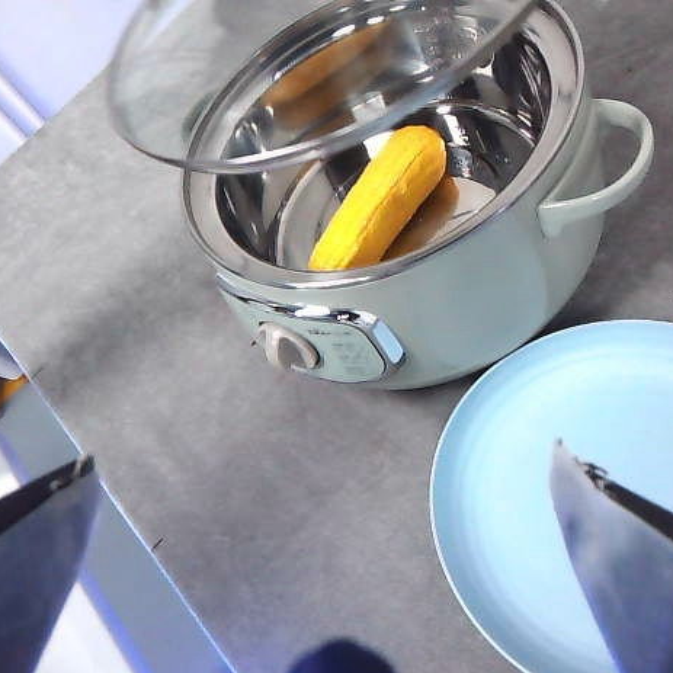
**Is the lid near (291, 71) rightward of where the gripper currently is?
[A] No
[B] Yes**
A

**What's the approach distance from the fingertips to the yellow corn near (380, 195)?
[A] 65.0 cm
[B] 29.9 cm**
B

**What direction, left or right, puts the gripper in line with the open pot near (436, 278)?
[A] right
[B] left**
A

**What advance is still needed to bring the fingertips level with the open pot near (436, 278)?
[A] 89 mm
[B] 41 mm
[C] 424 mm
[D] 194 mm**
D

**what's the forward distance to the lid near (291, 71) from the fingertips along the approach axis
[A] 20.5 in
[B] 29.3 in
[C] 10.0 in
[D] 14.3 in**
D

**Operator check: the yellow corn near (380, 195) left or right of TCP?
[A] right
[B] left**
A

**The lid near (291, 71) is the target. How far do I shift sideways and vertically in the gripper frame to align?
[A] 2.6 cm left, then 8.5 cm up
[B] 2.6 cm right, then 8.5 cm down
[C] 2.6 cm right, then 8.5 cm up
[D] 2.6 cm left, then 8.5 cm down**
A

